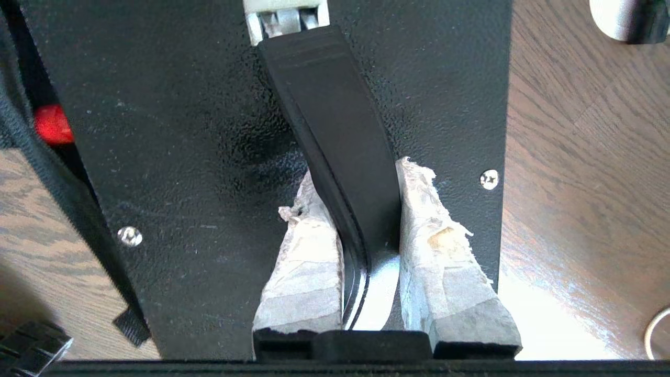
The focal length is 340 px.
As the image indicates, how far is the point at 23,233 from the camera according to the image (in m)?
0.393

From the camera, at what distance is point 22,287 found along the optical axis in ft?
1.340

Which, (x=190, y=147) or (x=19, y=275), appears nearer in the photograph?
(x=190, y=147)

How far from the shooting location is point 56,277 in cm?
41.1

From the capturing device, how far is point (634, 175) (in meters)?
0.444

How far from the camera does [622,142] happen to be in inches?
16.96

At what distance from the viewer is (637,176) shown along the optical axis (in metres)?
0.445

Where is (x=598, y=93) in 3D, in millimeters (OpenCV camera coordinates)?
(319, -119, 411)

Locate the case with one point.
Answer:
[199, 157]

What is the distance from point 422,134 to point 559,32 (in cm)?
31.9

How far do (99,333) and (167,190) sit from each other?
0.372 metres

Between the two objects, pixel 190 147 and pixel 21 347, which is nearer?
pixel 190 147

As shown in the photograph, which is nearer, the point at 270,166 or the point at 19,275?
the point at 270,166

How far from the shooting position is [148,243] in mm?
197

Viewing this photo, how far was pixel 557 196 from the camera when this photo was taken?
0.452 m

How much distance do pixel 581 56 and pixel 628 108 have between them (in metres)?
0.094

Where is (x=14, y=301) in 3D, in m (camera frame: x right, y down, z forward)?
(-0.398, 0.137, 0.412)

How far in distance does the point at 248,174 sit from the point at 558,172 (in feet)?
1.371
